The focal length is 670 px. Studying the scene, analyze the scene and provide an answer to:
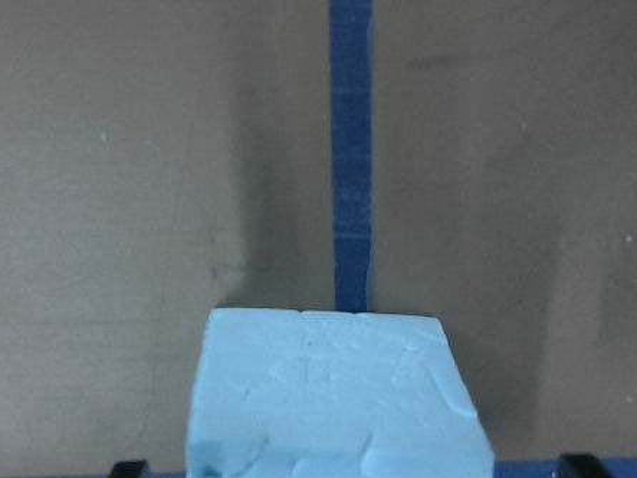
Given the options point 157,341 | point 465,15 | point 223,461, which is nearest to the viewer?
point 223,461

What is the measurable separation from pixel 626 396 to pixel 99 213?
15.3 cm

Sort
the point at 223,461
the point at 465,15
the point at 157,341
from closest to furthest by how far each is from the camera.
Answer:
1. the point at 223,461
2. the point at 465,15
3. the point at 157,341

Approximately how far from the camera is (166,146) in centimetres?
16.5

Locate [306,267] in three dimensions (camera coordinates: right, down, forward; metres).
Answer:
(-0.003, 0.007, 0.177)

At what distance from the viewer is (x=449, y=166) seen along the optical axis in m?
0.168

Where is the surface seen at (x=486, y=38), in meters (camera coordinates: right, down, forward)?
(0.040, -0.047, 0.158)

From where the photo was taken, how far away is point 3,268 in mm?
175

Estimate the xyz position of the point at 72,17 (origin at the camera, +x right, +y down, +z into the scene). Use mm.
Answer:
(-58, -52, 155)

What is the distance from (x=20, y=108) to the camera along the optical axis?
0.161m

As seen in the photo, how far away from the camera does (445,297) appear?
0.180m

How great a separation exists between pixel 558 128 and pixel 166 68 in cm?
9.7

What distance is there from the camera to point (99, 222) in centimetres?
17.1

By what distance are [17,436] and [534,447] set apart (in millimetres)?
150

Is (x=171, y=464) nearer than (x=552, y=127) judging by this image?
No

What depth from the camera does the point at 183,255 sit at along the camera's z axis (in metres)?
0.175

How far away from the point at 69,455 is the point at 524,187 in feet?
0.487

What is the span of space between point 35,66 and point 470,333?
0.429 ft

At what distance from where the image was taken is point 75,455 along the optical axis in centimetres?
19.5

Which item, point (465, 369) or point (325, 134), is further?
point (465, 369)

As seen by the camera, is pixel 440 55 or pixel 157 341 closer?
pixel 440 55

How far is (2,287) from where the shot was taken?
17.7 centimetres

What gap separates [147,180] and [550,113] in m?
0.101
